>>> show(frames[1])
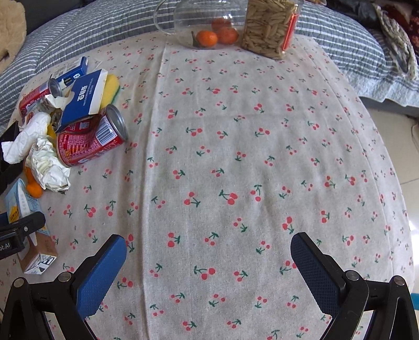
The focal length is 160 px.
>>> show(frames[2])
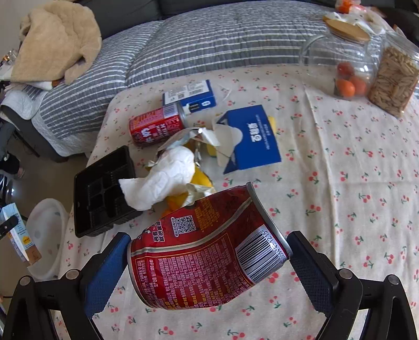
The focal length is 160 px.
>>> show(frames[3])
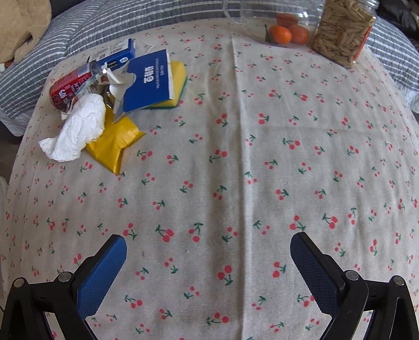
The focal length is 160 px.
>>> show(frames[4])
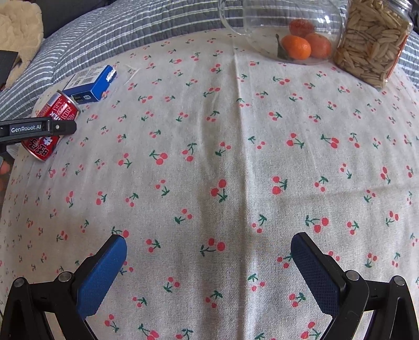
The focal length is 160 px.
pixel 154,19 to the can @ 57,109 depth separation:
7cm
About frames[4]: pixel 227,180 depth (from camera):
14cm
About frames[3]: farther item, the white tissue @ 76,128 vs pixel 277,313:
the white tissue @ 76,128
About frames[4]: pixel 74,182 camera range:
17cm
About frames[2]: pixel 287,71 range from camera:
32cm
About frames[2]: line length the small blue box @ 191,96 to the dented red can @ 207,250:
28cm
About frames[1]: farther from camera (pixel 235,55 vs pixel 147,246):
pixel 235,55
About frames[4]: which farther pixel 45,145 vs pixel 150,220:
pixel 45,145
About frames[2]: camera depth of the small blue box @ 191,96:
31cm
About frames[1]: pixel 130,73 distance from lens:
27cm
